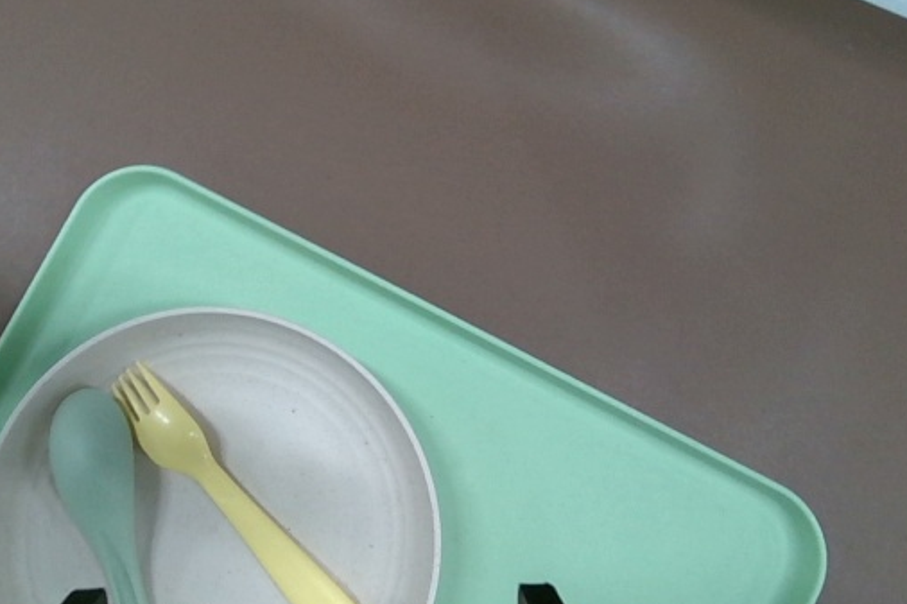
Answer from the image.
Q1. Which side edge, right or left, could the plate at (307, 429) reach only after the longer sideways trip?
(a) right
(b) left
A1. a

Q2. Does the right side of the frame lie nearer to the tray at (685, 563) than the left side does?
(a) no
(b) yes
A2. b

